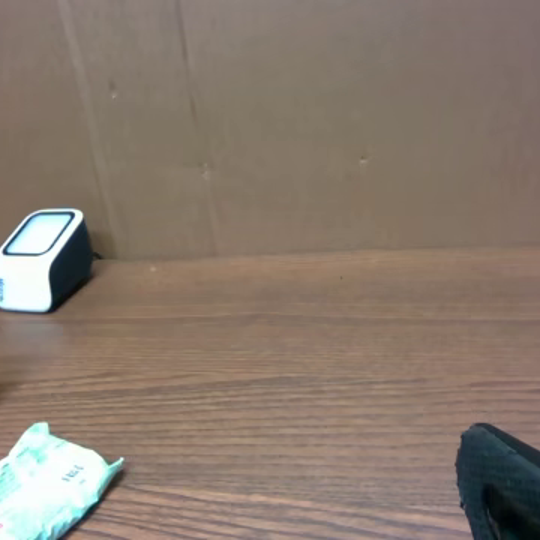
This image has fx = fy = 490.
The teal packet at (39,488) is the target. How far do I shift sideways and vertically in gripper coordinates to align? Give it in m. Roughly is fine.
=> left 0.12, down 0.18
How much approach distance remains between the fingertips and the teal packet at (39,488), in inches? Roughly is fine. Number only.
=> 6
